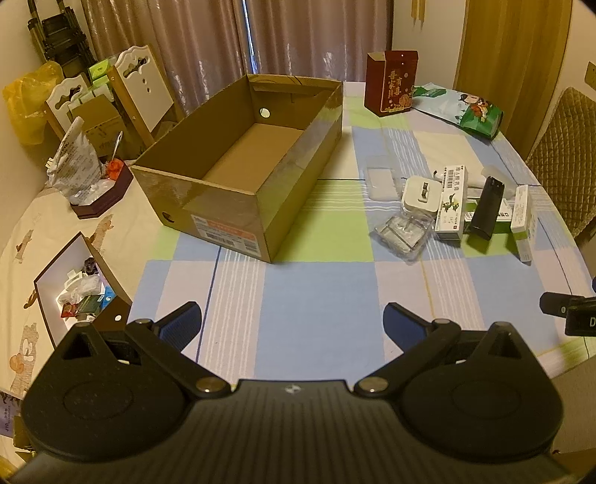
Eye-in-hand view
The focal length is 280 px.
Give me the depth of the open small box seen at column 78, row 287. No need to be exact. 666 millimetres
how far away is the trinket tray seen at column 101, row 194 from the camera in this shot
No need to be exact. 861 millimetres
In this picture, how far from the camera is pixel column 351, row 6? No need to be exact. 1109 millimetres
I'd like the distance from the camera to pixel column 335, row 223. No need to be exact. 412 millimetres
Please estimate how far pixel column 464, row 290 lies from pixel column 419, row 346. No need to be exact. 319 millimetres
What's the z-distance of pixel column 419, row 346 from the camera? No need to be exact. 75 millimetres
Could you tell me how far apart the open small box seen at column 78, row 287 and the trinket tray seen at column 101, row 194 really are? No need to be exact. 377 millimetres
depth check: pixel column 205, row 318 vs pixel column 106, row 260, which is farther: pixel column 106, row 260
